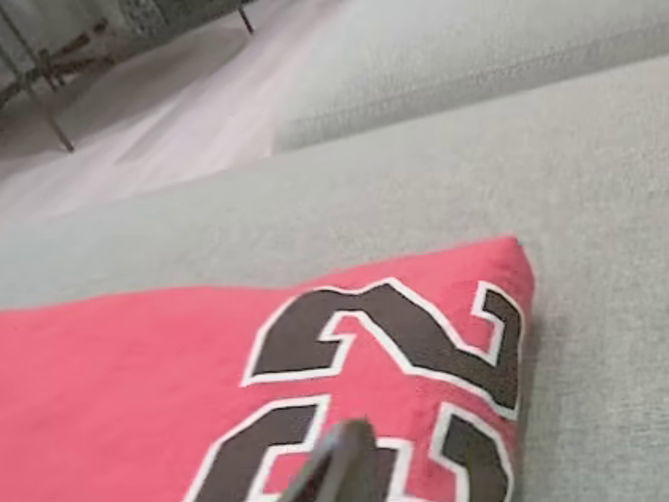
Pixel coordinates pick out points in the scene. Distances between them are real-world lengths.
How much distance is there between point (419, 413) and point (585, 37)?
0.44 m

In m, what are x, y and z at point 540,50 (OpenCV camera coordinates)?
(0.147, -0.144, 0.553)

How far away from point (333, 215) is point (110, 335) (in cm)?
12.2

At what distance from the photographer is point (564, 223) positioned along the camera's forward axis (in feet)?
0.86

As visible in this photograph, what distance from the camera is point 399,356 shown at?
18.2cm

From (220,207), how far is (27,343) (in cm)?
16.1

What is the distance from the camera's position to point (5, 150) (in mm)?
2549

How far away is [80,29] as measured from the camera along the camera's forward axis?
329.2 cm

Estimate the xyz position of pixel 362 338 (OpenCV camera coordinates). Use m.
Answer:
(0.007, 0.021, 0.192)

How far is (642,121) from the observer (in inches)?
11.93

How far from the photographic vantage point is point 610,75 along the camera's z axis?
0.36m

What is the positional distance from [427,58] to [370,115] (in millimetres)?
62

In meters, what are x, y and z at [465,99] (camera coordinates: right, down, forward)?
(0.098, -0.112, 0.583)

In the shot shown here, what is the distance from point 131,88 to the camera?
2570 millimetres

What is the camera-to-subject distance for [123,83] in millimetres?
2677

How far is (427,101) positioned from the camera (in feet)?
1.96

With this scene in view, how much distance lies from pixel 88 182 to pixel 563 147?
1.78m

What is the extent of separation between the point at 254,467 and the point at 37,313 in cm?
13.4
